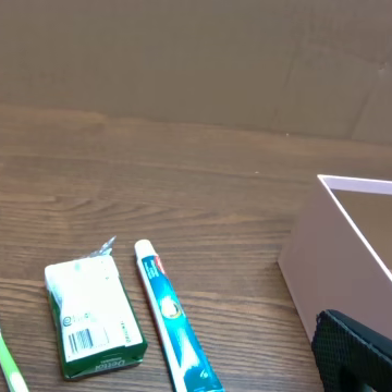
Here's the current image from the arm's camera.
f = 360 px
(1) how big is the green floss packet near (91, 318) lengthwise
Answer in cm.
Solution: 8.7 cm.
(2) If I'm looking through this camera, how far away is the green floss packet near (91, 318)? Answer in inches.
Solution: 9.6 in.
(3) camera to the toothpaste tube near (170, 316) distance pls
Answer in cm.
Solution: 26.6 cm.
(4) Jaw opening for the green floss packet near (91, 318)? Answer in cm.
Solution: 5.4 cm.
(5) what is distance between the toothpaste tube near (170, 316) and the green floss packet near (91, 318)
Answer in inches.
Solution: 2.4 in.
